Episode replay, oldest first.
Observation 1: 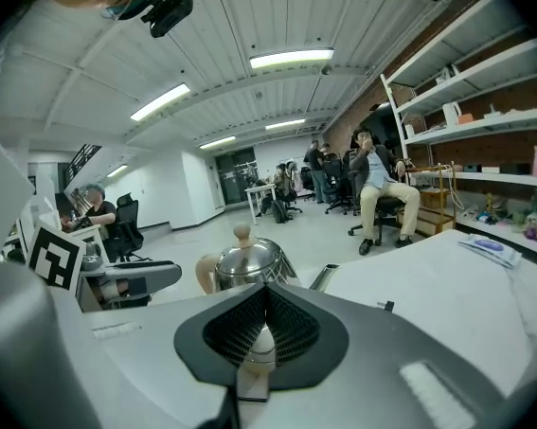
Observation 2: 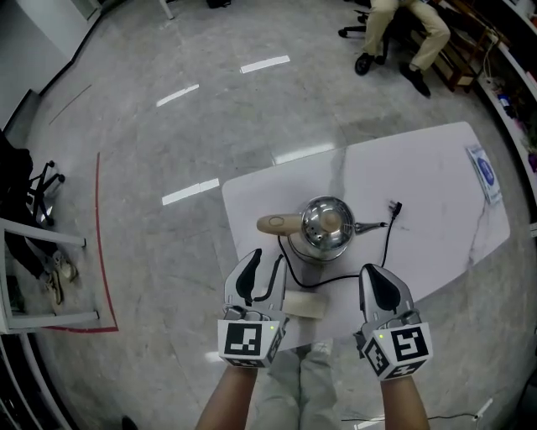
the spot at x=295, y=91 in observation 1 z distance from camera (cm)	268
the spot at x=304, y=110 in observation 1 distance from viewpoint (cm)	368
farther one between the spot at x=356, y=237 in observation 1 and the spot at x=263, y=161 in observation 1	spot at x=263, y=161 in observation 1
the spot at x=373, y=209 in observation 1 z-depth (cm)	110
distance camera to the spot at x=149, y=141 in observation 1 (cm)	310
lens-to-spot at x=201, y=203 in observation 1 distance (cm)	423
